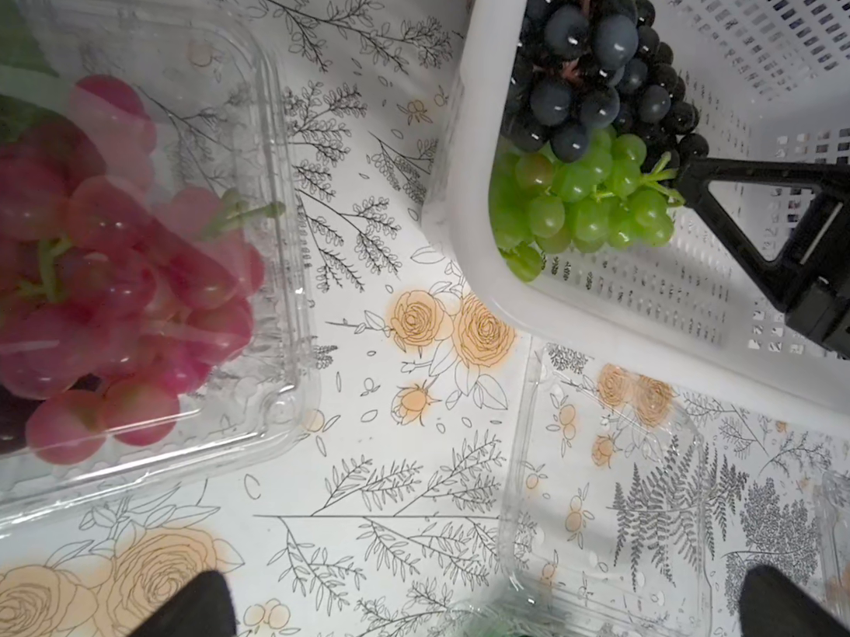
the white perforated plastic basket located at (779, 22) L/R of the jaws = right
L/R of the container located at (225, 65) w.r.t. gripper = left
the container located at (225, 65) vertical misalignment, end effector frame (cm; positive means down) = -6.9
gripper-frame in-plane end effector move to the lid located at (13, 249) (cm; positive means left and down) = [+11.0, -4.1]
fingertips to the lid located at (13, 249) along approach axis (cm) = 5.2
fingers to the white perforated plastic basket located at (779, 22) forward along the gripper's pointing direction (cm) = 32.2
